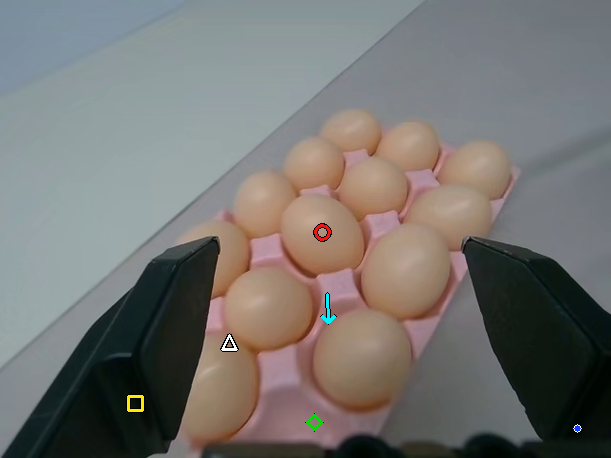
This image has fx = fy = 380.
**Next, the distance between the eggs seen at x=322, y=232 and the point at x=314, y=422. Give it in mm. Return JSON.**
{"estimate_mm": 84}

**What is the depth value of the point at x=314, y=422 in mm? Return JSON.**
{"estimate_mm": 155}

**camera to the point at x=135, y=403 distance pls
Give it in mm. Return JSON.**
{"estimate_mm": 63}

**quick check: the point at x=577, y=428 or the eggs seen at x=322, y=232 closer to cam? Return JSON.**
{"estimate": "point at x=577, y=428"}

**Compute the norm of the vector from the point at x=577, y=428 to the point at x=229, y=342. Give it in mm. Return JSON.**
{"estimate_mm": 121}

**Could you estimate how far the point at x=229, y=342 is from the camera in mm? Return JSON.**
{"estimate_mm": 156}

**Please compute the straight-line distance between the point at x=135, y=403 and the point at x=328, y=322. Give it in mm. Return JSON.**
{"estimate_mm": 118}

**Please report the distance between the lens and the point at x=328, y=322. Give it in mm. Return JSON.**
{"estimate_mm": 174}

